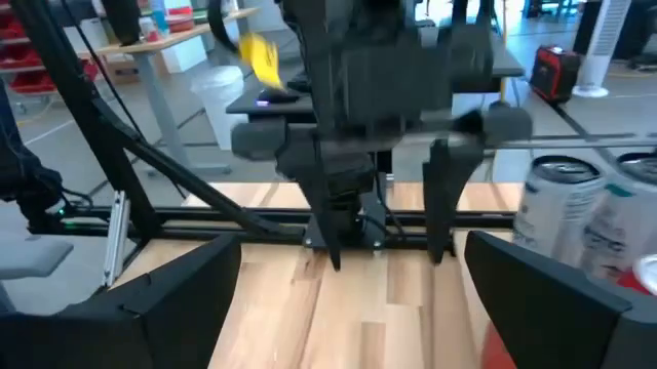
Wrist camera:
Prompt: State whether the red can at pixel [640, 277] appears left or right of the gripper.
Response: right

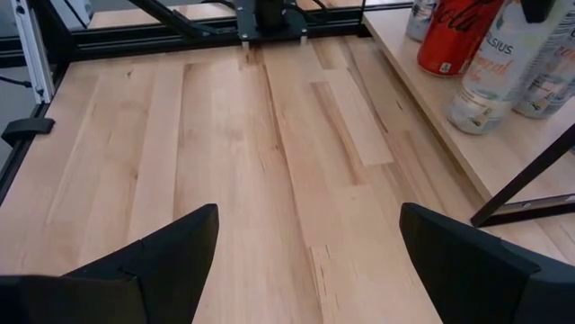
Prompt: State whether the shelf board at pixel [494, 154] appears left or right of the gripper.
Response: right

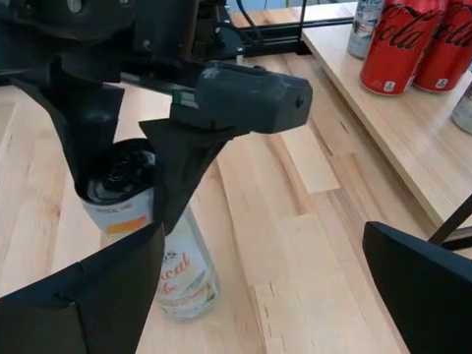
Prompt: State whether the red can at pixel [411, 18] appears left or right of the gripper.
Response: right

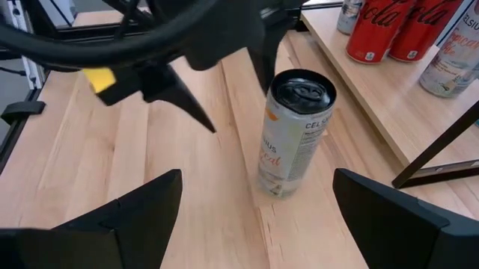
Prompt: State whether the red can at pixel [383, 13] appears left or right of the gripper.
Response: right

